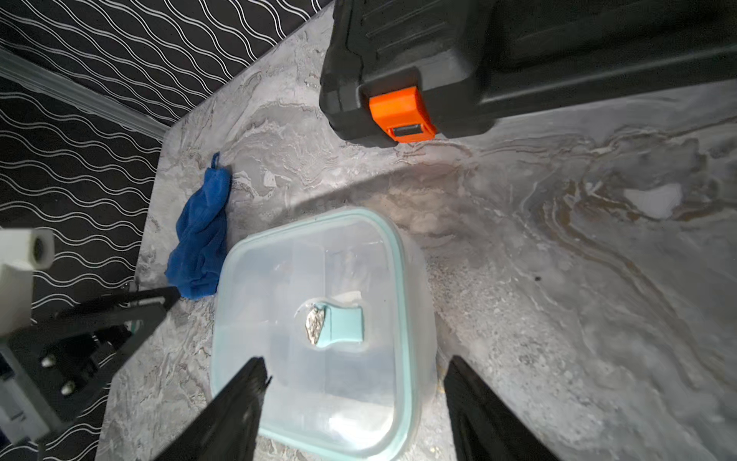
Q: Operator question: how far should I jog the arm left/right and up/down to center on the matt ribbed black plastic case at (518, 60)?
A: 10.0 centimeters to the right; 10.3 centimeters up
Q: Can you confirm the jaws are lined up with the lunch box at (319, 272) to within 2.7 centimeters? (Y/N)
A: N
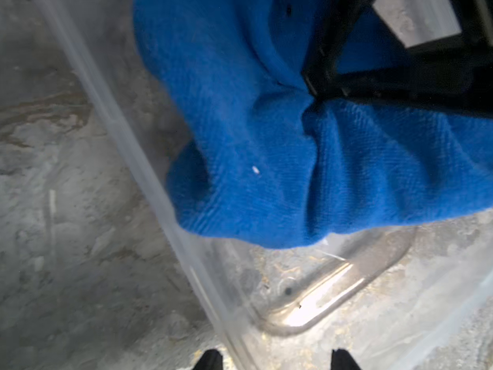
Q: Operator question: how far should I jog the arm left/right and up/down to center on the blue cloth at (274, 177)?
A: 0.2 centimeters to the left; 5.6 centimeters up
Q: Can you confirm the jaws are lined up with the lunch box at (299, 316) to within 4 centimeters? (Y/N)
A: Y
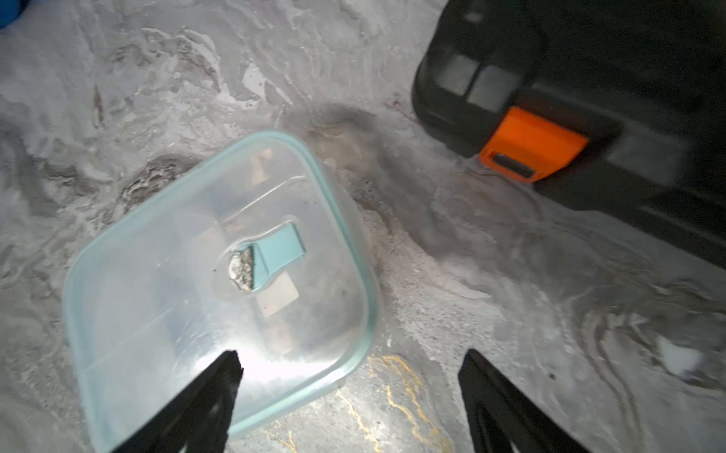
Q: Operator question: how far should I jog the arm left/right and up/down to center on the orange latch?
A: 9.0 centimeters to the right; 6.1 centimeters up
